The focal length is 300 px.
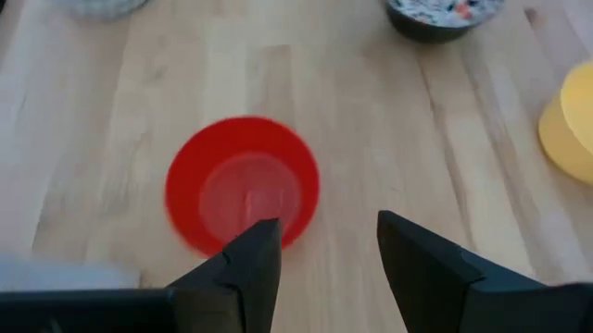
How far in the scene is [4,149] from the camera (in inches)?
11.43

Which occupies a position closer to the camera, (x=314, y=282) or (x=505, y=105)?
(x=314, y=282)

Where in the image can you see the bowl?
(243, 183)

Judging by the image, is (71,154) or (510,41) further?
(510,41)

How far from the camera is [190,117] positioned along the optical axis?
11.93 inches

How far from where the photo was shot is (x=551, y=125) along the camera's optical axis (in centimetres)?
26.7

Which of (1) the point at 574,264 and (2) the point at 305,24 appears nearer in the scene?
(1) the point at 574,264

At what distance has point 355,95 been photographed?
312 millimetres

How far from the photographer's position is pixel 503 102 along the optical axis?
1.012ft

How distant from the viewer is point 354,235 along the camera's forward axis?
25.7 cm

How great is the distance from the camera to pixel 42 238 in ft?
0.844

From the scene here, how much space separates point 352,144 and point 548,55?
9.96 inches

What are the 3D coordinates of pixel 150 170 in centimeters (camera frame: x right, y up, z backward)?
(-14.0, -0.1, -28.1)

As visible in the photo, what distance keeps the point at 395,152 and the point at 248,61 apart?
0.185m

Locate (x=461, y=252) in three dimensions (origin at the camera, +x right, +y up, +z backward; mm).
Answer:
(40, -20, -72)

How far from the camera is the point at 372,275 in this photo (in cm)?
24.5

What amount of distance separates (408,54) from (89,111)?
34.7cm

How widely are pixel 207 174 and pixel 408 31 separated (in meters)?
0.261
